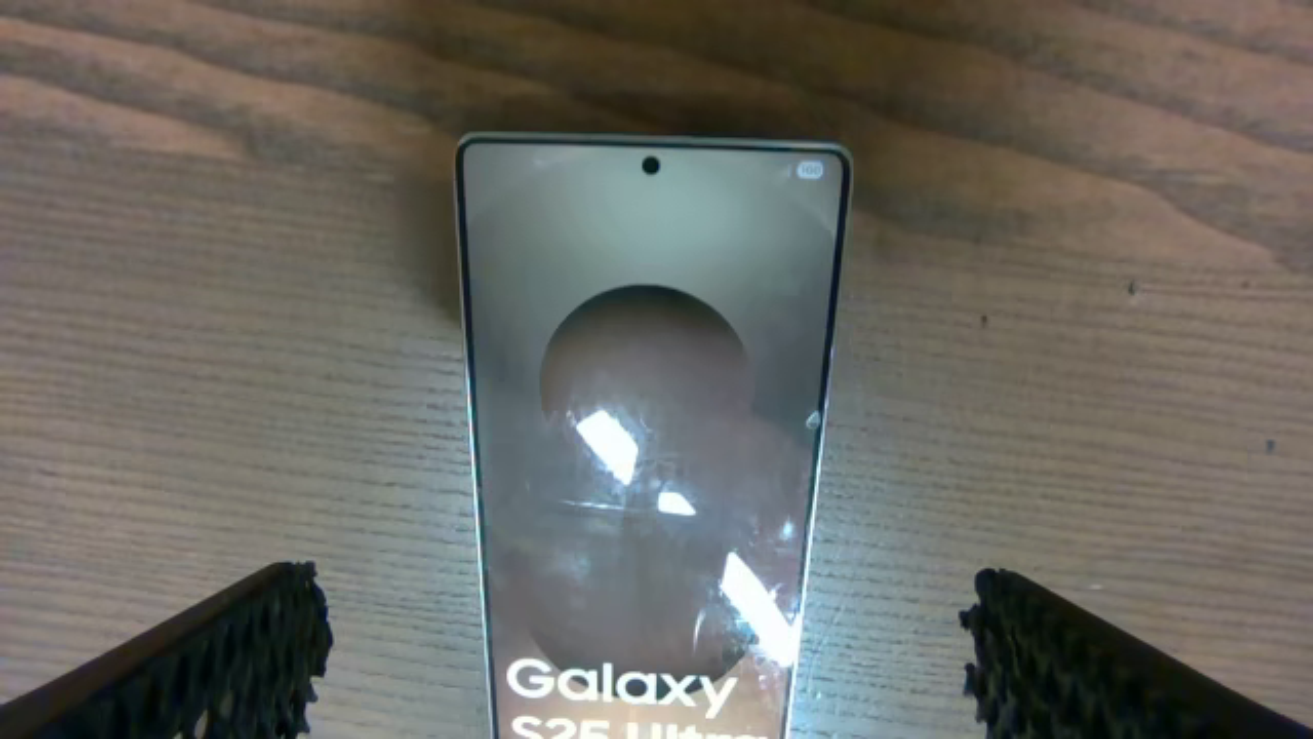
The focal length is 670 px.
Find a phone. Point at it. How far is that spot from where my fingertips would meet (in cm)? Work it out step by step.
Where the fingertips would meet: pixel (655, 607), depth ~ 9.5 cm
Phone: pixel (653, 245), depth ~ 13.3 cm
Ahead = object depth - fingertip depth = 13.3 - 9.5 = 3.8 cm
Right of the fingertips ~ -0.1 cm
Down from the fingertips ~ -5.9 cm
Distance = sqrt(ahead**2 + right**2 + down**2) = sqrt(3.8**2 + (-0.1)**2 + (-5.9)**2) = 7.0 cm
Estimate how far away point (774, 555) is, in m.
0.154
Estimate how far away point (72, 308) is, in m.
0.148
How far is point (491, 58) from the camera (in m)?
0.132
